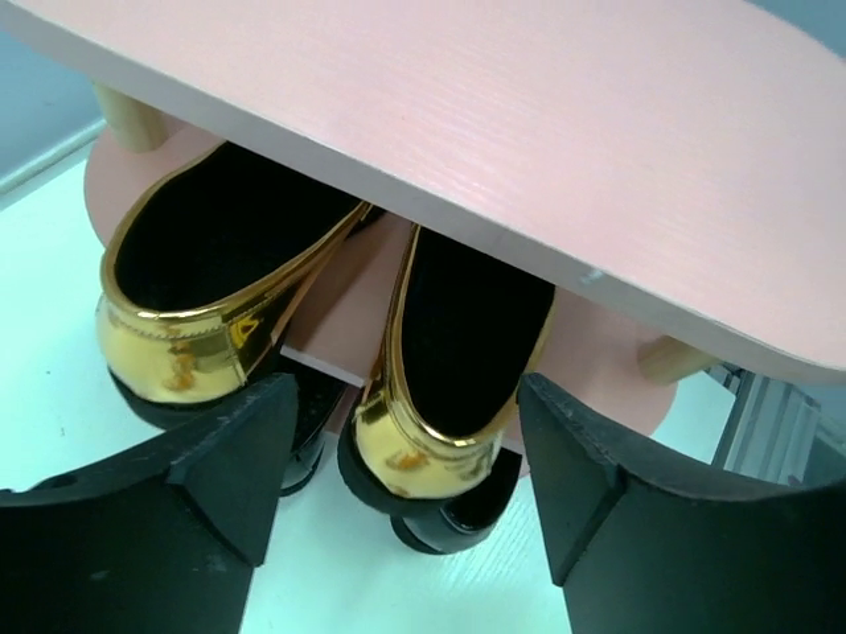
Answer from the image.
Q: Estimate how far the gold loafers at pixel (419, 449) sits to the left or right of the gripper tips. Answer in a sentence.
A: That's 0.3cm to the right.
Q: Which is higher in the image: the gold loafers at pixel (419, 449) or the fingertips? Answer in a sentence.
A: The fingertips are higher in the image.
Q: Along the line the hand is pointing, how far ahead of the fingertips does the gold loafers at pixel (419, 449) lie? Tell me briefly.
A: The gold loafers at pixel (419, 449): 1.1cm.
